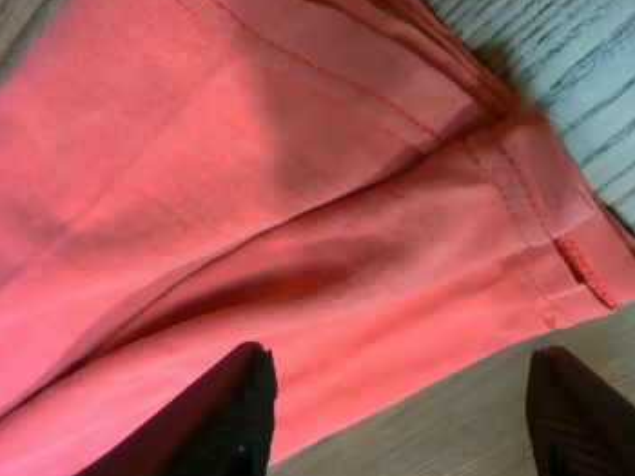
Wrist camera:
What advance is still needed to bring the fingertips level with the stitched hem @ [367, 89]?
About 5.9 cm
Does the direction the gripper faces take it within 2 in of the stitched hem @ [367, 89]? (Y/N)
Y
